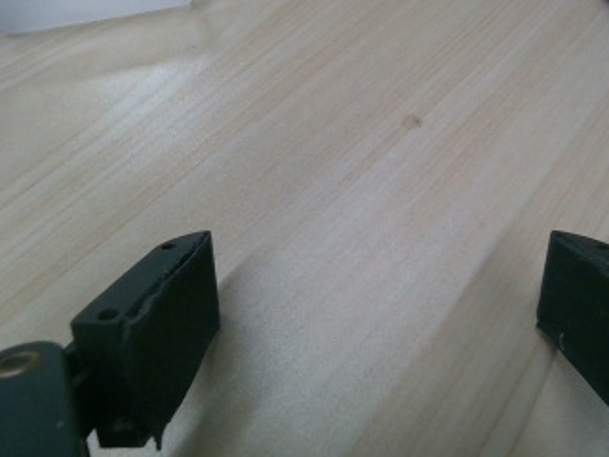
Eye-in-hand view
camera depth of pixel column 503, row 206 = 11.3cm
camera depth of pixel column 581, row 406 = 8.7cm
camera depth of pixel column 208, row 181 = 12.4cm
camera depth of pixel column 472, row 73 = 13.9cm
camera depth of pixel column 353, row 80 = 14.1cm
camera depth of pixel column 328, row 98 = 13.8cm
